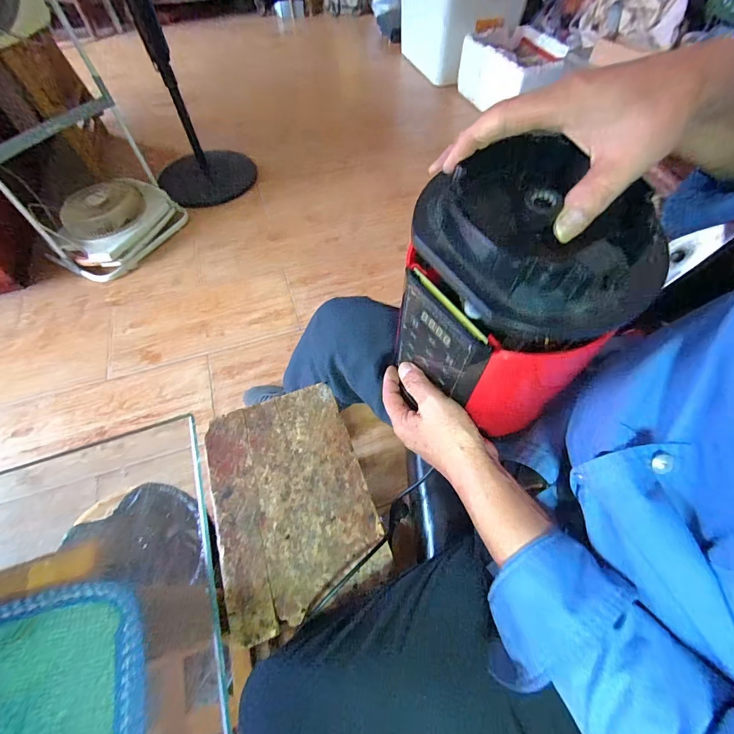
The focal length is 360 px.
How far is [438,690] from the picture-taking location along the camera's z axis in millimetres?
366

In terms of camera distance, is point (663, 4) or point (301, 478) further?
point (663, 4)

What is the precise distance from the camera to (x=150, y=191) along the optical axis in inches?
56.35

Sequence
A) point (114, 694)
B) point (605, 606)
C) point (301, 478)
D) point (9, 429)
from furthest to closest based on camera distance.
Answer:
point (9, 429) → point (301, 478) → point (605, 606) → point (114, 694)

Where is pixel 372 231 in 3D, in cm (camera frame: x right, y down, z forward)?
(2.3, -55.2, 146.0)

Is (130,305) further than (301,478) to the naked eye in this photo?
Yes

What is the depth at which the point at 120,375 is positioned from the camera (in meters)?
1.09

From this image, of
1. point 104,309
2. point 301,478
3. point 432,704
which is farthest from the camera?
point 104,309

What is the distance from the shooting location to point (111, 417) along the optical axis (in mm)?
1017

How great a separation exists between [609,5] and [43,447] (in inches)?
105.04

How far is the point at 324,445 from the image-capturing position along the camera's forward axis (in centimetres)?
58.6

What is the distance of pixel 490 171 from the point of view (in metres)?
0.27

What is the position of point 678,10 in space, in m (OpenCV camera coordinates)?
(1.206, -1.380, 1.389)

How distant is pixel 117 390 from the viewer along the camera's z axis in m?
1.06

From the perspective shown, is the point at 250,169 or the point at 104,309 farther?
the point at 250,169

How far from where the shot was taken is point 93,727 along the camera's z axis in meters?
0.19

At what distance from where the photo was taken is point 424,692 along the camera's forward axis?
36.8cm

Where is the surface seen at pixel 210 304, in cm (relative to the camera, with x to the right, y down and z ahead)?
(-54.6, -21.9, 125.4)

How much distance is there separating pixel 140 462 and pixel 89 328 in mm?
563

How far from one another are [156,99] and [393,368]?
2474 millimetres

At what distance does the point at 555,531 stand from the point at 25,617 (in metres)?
0.37

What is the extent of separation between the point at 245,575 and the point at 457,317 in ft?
1.47

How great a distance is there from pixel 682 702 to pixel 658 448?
0.15 metres
